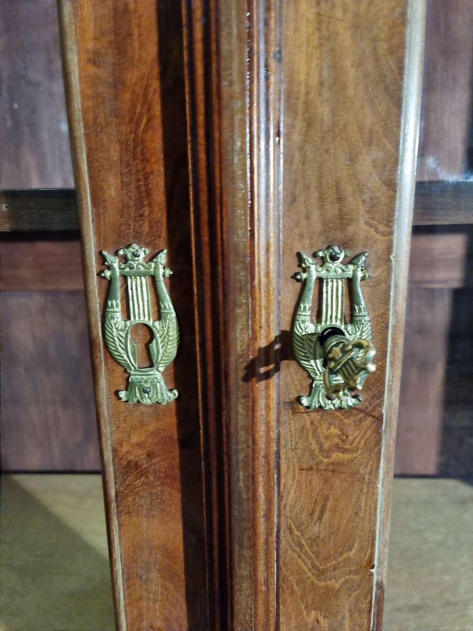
Input: I'd like the distance from the camera to the keyhole at (142, 344). A rough figure will do.
Output: 33 cm
